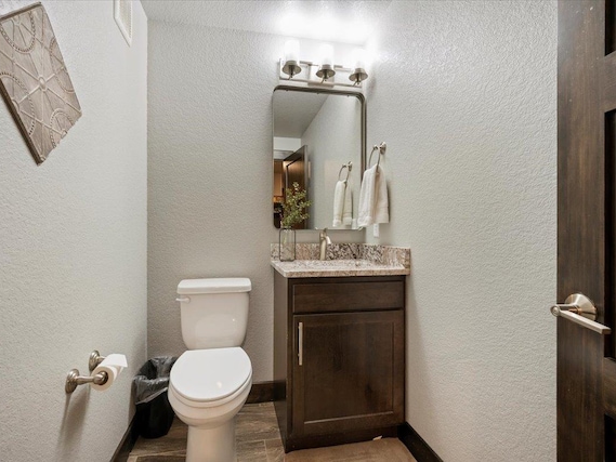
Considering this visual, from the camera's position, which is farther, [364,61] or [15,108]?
[364,61]

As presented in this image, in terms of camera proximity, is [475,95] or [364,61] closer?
[475,95]

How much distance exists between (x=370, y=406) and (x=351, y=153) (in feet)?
5.18

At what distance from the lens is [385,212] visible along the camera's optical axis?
1868 millimetres

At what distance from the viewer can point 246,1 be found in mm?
1802

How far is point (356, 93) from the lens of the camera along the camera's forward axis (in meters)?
2.20

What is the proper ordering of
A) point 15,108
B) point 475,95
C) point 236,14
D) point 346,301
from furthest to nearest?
1. point 236,14
2. point 346,301
3. point 475,95
4. point 15,108

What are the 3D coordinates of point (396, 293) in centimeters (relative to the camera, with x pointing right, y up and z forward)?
(47, -34, 167)

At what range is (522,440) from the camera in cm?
100

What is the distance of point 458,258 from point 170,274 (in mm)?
1647

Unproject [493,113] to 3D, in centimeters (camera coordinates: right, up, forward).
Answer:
(65, 42, 112)

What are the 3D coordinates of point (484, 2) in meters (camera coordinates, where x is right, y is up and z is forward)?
(0.64, 0.84, 1.16)

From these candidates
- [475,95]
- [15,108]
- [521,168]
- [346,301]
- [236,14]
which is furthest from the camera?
[236,14]

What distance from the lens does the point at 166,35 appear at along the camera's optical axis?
1948mm

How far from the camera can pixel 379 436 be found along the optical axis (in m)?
1.68

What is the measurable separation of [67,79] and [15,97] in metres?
0.29

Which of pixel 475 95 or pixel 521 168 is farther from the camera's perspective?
pixel 475 95

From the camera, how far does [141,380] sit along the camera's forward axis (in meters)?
1.64

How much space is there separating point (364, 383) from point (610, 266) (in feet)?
4.06

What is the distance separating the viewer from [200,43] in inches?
78.8

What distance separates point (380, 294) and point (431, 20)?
1.35m

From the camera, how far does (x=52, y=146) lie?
0.85m

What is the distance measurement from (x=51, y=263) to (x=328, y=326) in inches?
46.3
